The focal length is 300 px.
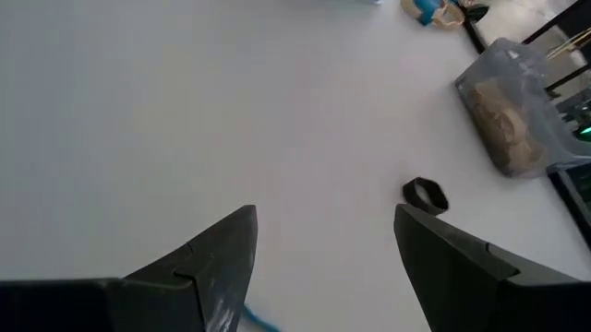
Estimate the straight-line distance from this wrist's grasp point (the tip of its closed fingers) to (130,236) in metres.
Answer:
0.15

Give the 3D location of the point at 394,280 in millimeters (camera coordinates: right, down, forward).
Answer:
(83, 101, 267)

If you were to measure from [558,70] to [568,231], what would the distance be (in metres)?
3.27

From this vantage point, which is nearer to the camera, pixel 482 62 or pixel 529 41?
pixel 482 62

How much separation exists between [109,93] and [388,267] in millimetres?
270

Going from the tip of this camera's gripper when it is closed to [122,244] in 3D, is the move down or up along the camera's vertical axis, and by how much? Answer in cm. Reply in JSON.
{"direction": "down", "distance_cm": 3.0}

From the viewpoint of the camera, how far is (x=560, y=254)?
0.40m

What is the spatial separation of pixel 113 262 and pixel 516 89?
0.49 m

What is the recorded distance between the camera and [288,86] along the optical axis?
313 millimetres

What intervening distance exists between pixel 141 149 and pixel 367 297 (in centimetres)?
21.1

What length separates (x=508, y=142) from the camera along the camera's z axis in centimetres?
40.8

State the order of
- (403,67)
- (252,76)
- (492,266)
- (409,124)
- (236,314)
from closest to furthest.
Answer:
1. (492,266)
2. (236,314)
3. (252,76)
4. (409,124)
5. (403,67)

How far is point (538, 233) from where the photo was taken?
1.317ft

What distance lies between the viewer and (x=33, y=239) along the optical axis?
0.555 ft

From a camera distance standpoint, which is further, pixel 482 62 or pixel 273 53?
pixel 482 62

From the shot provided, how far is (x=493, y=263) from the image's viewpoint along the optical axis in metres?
0.07

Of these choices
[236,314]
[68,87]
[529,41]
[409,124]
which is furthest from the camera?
[529,41]

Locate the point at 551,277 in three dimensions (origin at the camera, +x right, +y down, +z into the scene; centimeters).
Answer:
(5.0, 2.2, 6.0)

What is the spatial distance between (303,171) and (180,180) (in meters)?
0.10

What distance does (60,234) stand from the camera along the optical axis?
0.18 m

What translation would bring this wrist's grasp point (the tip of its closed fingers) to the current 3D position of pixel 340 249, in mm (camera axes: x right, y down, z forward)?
(23, 52, 148)

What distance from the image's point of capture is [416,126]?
1.260 feet

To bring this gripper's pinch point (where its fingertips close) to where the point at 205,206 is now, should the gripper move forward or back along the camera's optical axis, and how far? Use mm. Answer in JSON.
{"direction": "forward", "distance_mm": 112}

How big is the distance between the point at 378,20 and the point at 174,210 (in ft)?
1.35

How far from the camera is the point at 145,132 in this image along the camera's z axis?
22.5 centimetres

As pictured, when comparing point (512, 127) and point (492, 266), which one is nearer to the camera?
point (492, 266)

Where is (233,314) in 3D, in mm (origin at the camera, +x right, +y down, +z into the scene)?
(-19, 40, 82)
